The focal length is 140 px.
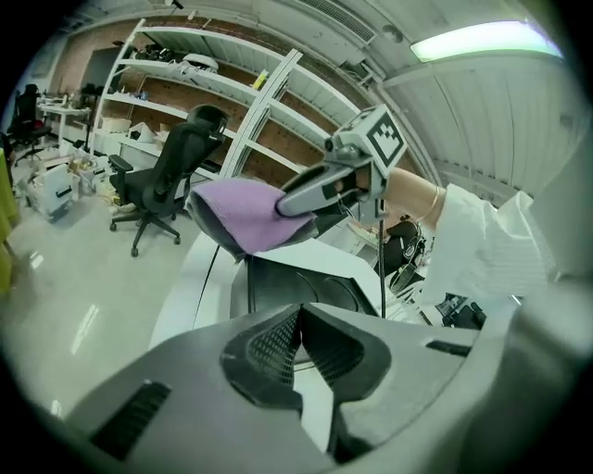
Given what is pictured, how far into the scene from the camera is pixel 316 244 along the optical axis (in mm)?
599

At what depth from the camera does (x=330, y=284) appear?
259mm

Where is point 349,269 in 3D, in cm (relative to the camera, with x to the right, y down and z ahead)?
(22.6, 15.0, 58.1)

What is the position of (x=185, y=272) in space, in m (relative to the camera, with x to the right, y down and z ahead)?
(-0.190, 0.063, 0.197)

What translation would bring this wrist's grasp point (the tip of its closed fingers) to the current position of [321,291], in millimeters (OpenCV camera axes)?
(32, 43, 121)

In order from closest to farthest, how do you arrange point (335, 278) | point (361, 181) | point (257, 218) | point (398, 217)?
point (257, 218)
point (361, 181)
point (335, 278)
point (398, 217)

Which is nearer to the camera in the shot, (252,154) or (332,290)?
(332,290)

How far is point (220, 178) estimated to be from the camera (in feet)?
3.979

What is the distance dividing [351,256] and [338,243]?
62.15 inches

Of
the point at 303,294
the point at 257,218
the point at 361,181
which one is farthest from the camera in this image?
the point at 303,294

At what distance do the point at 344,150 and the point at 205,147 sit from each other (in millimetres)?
1037

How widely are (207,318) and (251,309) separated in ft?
0.332

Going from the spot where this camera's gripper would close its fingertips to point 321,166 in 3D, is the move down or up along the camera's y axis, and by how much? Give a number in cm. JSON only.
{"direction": "up", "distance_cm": 15.6}

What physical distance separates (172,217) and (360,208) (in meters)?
1.768

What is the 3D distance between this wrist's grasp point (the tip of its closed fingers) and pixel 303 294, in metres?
0.100

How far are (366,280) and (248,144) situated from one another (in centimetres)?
141.2

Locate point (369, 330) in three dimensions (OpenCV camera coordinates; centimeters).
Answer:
(4.1, 5.5, 6.6)

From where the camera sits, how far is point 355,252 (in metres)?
2.302

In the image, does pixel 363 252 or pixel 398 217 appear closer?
pixel 363 252

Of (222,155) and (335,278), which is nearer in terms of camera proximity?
(335,278)

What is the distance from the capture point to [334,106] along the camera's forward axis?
1260 millimetres

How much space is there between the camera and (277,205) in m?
0.170

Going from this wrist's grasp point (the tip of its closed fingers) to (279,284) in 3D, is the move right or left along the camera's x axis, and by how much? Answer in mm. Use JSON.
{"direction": "left", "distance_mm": 34}

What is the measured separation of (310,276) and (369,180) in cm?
18.2

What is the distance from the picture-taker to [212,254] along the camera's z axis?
26.0 cm

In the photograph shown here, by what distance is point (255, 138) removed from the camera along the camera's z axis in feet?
5.128

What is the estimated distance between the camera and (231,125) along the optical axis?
4.823 feet
